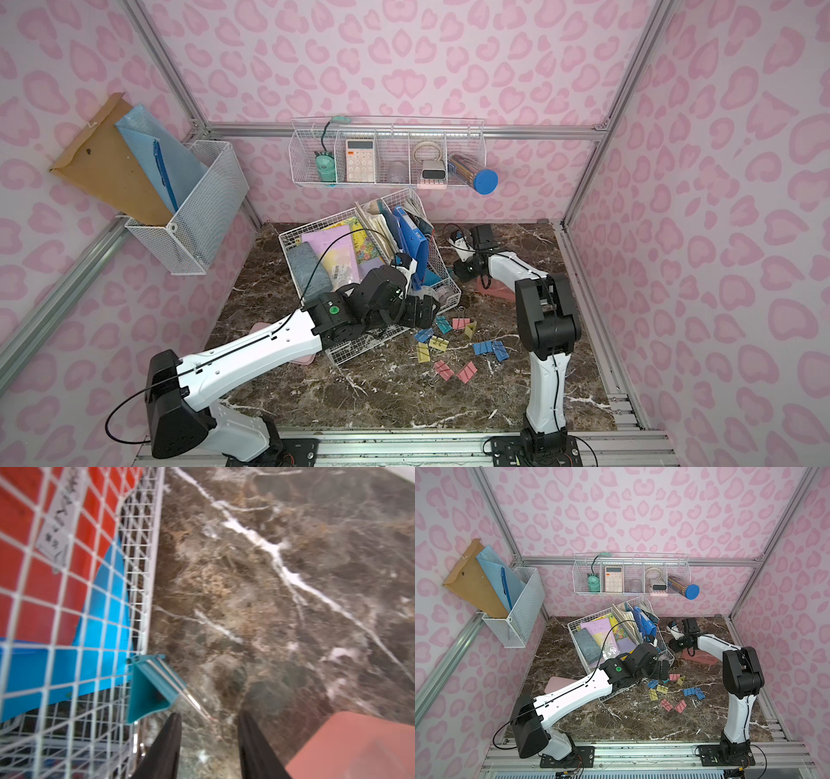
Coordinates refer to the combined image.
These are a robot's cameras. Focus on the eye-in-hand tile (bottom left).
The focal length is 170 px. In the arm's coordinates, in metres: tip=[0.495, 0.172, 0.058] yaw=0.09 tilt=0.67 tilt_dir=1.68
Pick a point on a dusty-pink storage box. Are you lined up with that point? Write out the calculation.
Dusty-pink storage box: pixel (370, 745)
Going straight down, the gripper lands at: (209, 704)
Error right in the image ~ 0.120 m
Error up in the image ~ -0.025 m
Image right, in the arm's axes = (cos(yaw), sin(yaw)) = (cos(0.09), sin(0.09)) = (0.996, 0.090)
Image up, in the arm's axes = (-sin(yaw), cos(yaw)) = (-0.090, 0.996)
Move = error right * image right + error up * image up = 0.120 * (0.996, 0.090) + (-0.025) * (-0.090, 0.996) = (0.122, -0.014) m
Goal = tip + move = (0.495, 0.172) + (0.122, -0.014) = (0.617, 0.158) m
Distance to move = sqrt(0.122**2 + (-0.014)**2) = 0.123 m
Lined up (within 0.02 m)? 0.123 >= 0.02, so no
